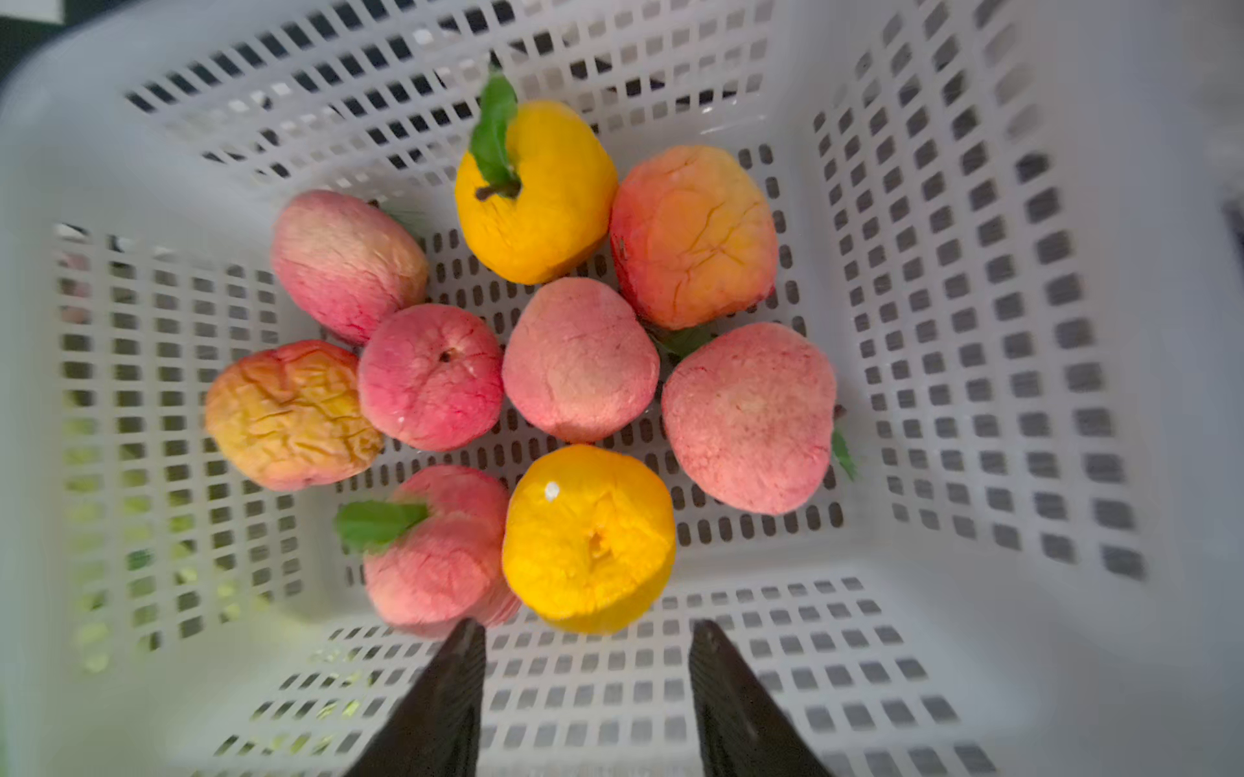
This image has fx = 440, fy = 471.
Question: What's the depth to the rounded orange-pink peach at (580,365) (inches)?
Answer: Roughly 6.2 in.

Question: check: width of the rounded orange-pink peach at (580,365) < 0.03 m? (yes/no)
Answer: No.

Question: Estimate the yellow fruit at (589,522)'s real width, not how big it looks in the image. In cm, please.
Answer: Roughly 6.1 cm.

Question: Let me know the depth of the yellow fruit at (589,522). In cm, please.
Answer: Roughly 15.0 cm.

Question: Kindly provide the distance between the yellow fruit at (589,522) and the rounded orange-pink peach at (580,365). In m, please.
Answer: Roughly 0.051 m.

